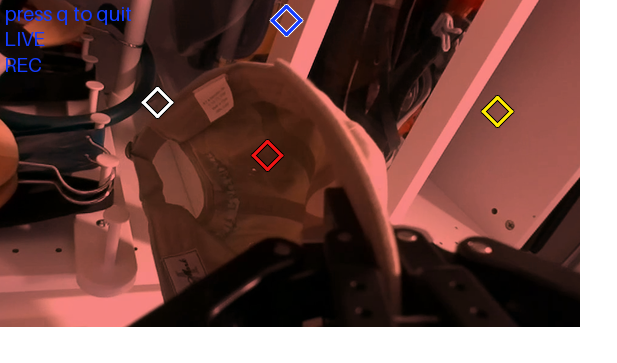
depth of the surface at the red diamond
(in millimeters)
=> 198 mm
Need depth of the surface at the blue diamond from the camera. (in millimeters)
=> 331 mm
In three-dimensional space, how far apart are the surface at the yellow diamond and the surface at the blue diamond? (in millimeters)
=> 457 mm
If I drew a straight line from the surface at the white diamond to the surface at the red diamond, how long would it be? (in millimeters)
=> 474 mm
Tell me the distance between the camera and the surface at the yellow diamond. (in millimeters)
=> 668 mm
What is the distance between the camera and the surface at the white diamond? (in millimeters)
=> 628 mm
